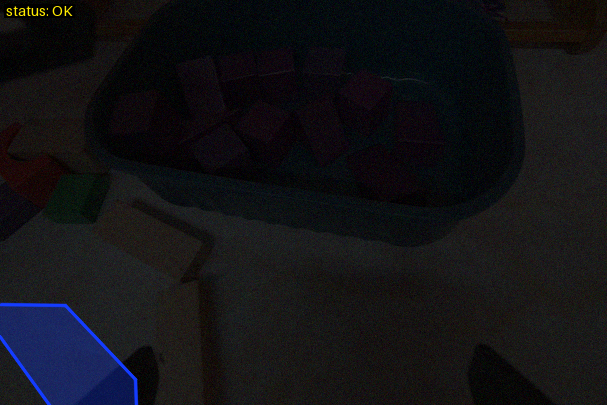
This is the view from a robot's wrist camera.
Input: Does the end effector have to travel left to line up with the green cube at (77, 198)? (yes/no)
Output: yes
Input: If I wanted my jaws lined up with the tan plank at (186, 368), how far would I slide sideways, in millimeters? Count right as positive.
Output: -65
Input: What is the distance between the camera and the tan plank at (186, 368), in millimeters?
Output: 166
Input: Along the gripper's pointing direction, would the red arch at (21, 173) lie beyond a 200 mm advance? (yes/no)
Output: no
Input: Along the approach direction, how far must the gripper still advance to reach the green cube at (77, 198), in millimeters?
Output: 132
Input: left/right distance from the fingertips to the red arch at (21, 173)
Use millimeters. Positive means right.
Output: -201
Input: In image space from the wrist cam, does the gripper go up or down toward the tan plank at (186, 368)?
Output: down
